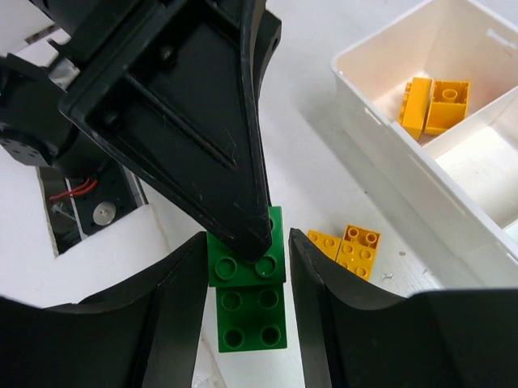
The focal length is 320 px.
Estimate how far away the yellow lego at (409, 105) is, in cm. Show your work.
Real size: about 2.6 cm
Endpoints: (401, 104), (426, 109)
Size in pixels = sqrt((426 - 401)^2 + (109 - 104)^2) = 25 px
Distance from the camera = focal length * real size / size in pixels = 320 * 2.6 / 25 = 33.3 cm
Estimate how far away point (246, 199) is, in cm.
11.8
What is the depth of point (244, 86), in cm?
11.5
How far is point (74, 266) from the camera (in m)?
0.368
